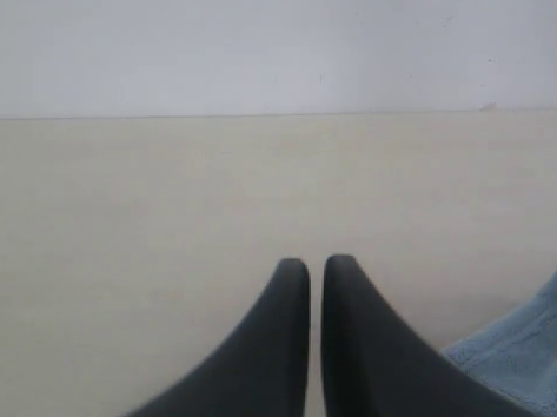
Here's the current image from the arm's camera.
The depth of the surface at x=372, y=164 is 59 cm.
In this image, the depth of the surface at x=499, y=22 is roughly 66 cm.
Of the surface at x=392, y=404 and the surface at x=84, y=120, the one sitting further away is the surface at x=84, y=120.
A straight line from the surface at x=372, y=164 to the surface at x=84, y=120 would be 33 cm long.
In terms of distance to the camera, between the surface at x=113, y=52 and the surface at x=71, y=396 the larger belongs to the surface at x=113, y=52.
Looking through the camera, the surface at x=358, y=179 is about 57 cm away.
